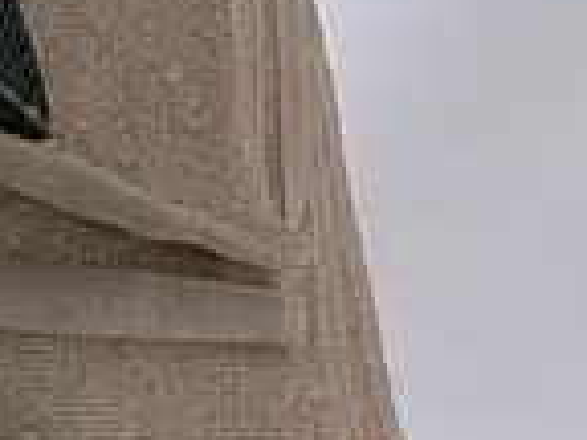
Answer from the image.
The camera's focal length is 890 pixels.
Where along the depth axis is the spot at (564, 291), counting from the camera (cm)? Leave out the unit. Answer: 34.6
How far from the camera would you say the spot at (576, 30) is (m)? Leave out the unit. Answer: 0.412
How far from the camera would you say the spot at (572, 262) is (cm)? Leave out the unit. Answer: 35.5
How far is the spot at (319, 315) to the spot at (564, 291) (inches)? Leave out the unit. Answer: 5.4
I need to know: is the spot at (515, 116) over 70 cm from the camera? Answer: No.
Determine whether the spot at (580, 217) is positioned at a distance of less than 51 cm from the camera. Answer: Yes.
